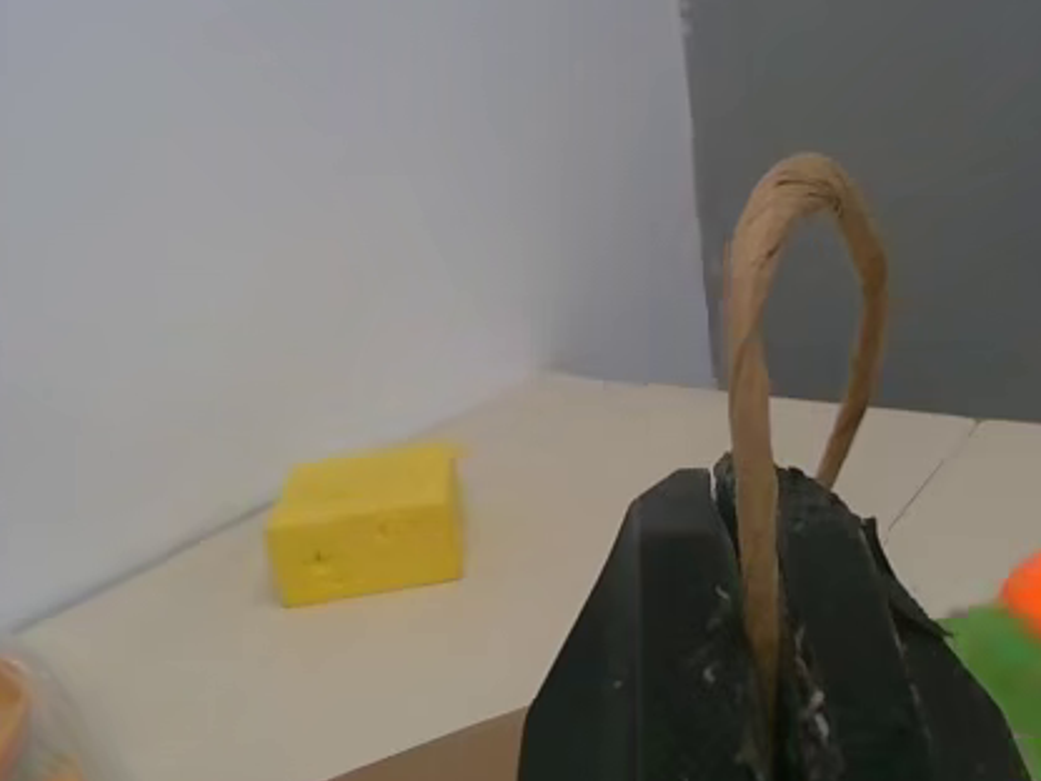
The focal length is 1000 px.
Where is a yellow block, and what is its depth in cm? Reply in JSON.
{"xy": [361, 524], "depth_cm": 52.7}
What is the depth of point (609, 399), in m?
0.79
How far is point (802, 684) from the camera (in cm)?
6.1
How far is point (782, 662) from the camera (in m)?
0.06
